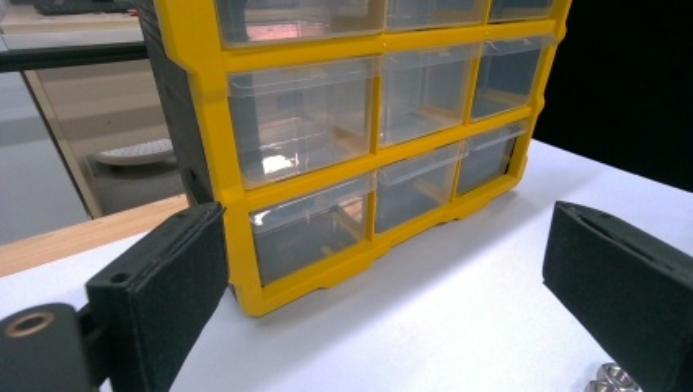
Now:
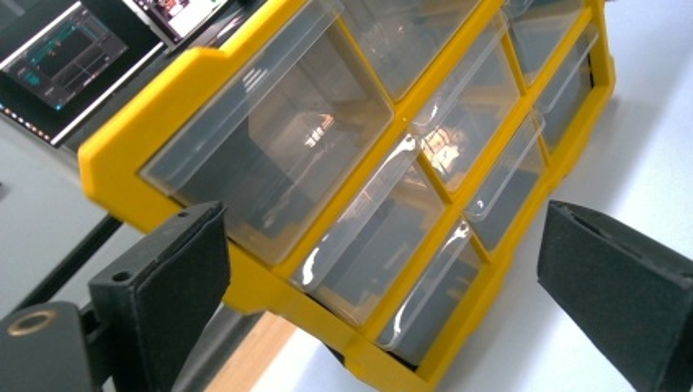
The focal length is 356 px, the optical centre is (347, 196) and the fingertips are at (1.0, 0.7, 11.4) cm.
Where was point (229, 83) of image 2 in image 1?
out of view
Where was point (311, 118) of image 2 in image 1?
out of view
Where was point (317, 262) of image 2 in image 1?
[259, 81]
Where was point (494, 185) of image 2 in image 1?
[410, 169]
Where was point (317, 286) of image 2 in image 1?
[242, 99]
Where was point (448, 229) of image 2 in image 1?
[361, 171]
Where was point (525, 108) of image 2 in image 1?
[461, 134]
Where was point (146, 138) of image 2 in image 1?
out of view
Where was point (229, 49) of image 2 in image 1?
out of view
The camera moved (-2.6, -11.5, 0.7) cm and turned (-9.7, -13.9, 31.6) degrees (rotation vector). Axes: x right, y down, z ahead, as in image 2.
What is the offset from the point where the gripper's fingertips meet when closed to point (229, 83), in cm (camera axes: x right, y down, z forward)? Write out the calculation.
Same point in image 1: out of view, so can't triangulate
Estimated depth: about 14.8 cm
Right of the camera = (x - centre x) * depth / focal length = (229 - 347) * 14.8 / 356 = -4.9 cm
Down from the camera = (y - centre y) * depth / focal length = (83 - 196) * 14.8 / 356 = -4.7 cm
Offset = (right, down, depth) - fingertips = (-4.9, -4.7, 14.8) - (1.0, 0.7, 11.4) = (-5.9, -5.4, 3.4) cm
Would the fingertips close on that exact spot? no
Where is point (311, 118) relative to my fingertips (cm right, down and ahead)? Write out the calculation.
Same point in image 1: out of view, so can't triangulate
Estimated depth: about 18.9 cm
Right of the camera = (x - centre x) * depth / focal length = (311 - 347) * 18.9 / 356 = -1.9 cm
Down from the camera = (y - centre y) * depth / focal length = (118 - 196) * 18.9 / 356 = -4.1 cm
Offset = (right, down, depth) - fingertips = (-1.9, -4.1, 18.9) - (1.0, 0.7, 11.4) = (-2.9, -4.8, 7.5) cm
Would the fingertips close on that exact spot? no
